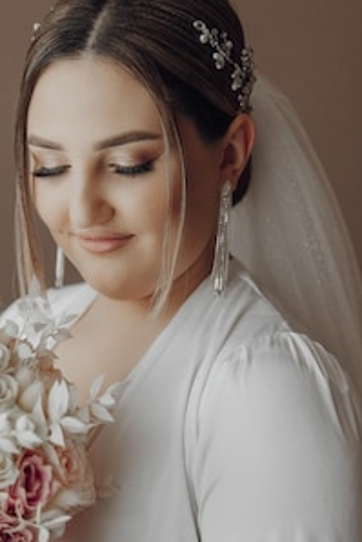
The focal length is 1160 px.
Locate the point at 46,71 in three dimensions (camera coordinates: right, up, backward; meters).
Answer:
(-0.15, 0.21, -1.27)

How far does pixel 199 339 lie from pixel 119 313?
0.15 m

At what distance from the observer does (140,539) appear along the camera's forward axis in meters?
1.25

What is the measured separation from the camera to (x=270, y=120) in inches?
58.3

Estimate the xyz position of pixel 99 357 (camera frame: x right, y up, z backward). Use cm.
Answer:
(-10, -10, -141)

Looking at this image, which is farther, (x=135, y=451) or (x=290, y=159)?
(x=290, y=159)

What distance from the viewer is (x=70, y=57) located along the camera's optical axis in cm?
125

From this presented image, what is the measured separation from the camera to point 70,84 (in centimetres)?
123

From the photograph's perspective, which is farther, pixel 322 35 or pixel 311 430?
pixel 322 35

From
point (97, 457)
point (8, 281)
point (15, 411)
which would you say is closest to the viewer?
point (15, 411)

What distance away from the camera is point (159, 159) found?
123 cm

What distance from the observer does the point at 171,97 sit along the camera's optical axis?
123cm

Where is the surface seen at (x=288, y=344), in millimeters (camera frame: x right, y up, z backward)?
(114, -79, -1245)

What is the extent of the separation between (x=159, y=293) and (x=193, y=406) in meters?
0.14

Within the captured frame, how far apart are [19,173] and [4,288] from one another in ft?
6.20

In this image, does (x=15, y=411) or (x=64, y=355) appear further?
(x=64, y=355)

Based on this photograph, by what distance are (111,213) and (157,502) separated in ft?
1.04

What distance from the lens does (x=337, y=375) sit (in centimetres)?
125

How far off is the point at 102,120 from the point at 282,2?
2337 mm

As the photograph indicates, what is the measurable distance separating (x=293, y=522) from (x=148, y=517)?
181 mm

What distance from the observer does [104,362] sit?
1393 millimetres

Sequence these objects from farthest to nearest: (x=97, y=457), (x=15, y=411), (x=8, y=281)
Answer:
(x=8, y=281), (x=97, y=457), (x=15, y=411)

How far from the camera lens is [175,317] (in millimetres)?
1328
